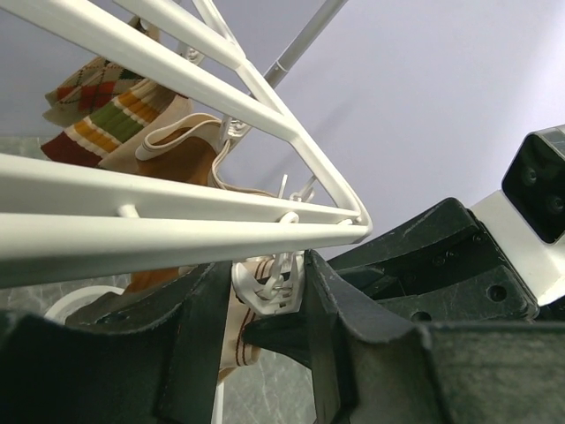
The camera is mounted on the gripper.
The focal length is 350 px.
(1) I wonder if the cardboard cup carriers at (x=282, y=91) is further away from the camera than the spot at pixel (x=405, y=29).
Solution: No cardboard cup carriers visible.
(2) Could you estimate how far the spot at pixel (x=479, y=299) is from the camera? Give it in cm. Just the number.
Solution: 14.6
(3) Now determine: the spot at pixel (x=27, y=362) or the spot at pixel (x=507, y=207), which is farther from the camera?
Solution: spot at pixel (x=507, y=207)
